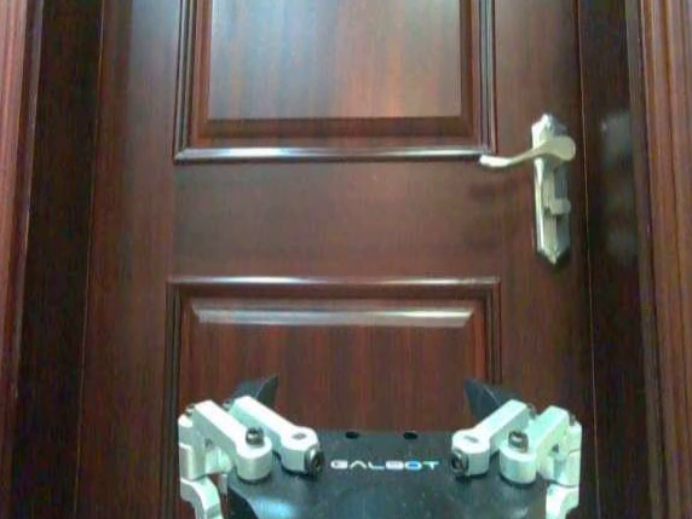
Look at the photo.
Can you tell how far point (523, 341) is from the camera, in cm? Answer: 51.4 centimetres
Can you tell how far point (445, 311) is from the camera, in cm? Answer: 52.6 centimetres
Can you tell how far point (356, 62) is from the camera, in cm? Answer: 55.8 centimetres
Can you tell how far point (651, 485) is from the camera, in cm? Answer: 39.8 centimetres
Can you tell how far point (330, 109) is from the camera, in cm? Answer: 55.6 centimetres
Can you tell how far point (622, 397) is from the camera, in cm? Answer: 44.2 centimetres
